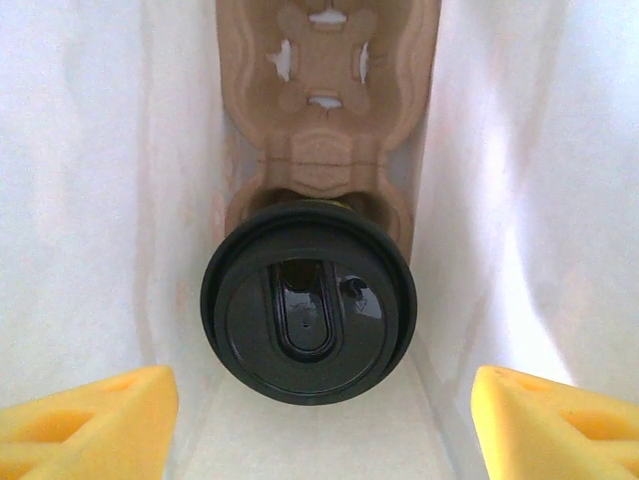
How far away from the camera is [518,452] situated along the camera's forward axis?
73mm

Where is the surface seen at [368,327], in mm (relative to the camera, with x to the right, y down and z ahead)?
(17, 34, 148)

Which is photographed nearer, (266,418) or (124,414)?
(124,414)

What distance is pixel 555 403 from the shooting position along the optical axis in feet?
0.23

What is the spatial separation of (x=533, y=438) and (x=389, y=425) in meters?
0.12

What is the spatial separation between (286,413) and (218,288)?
2.80 inches

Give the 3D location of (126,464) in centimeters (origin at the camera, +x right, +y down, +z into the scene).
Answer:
(-3.6, 4.1, 7.0)

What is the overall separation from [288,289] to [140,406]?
73 millimetres

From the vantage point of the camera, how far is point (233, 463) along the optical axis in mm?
157

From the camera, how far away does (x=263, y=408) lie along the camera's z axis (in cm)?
18.0

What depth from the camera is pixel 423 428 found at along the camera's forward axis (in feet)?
0.55

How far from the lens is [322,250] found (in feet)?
0.44

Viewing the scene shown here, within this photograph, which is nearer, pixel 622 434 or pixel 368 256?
pixel 622 434

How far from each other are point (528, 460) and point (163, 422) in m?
0.07

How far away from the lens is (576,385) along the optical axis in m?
0.09

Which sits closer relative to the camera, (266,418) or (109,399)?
(109,399)

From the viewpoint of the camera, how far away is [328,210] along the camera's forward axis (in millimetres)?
144

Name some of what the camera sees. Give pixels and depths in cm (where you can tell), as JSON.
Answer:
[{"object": "carrier", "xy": [329, 90]}, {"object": "coffee", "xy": [308, 315], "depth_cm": 14.8}]
